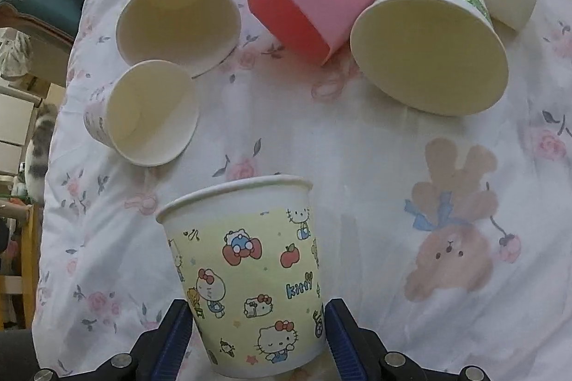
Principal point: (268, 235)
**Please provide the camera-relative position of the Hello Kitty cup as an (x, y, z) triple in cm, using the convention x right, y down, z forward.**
(-0.2, 1.5, 9.4)

